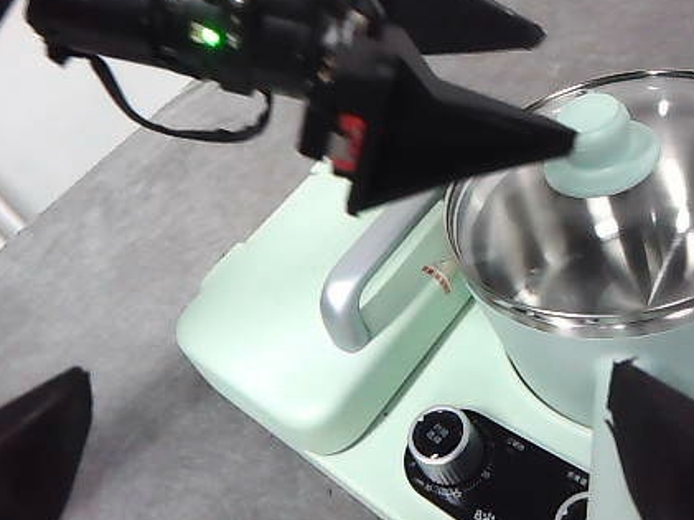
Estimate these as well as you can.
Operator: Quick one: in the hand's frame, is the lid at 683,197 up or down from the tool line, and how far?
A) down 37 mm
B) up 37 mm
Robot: A) down 37 mm
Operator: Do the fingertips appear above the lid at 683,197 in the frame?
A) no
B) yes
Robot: A) no
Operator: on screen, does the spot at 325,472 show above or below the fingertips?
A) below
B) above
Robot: A) below
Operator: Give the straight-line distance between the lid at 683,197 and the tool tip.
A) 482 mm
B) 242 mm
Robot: B) 242 mm
